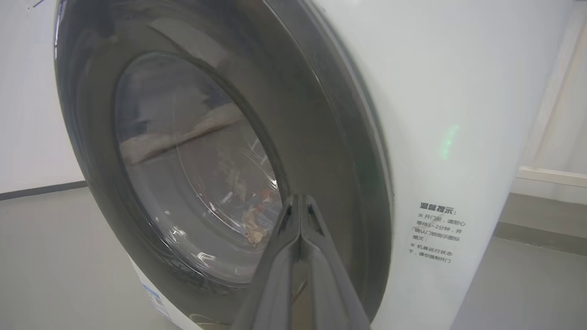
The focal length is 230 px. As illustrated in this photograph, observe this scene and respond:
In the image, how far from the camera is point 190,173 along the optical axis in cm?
36.8

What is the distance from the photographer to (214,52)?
0.14 m

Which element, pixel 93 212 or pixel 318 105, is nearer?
pixel 318 105

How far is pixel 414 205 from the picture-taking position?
0.15 m

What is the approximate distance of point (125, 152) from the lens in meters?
0.31

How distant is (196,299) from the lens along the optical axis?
32.1cm

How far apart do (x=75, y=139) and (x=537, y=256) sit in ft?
3.94

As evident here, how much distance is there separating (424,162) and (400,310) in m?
0.13

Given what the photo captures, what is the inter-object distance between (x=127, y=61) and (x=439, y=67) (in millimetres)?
253

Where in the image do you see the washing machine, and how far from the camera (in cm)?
[452,140], 12.3 cm

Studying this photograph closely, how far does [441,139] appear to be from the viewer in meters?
0.13

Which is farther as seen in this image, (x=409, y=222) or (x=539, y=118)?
(x=409, y=222)

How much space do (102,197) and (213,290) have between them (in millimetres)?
216

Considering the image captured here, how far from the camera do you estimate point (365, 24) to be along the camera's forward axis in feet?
0.41

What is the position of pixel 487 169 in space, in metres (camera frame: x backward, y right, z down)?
(-0.120, 0.108, 0.003)

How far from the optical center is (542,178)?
0.68 m

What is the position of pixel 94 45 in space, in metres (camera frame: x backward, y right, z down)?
(-0.198, -0.185, -0.110)

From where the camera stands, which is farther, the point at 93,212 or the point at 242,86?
the point at 93,212
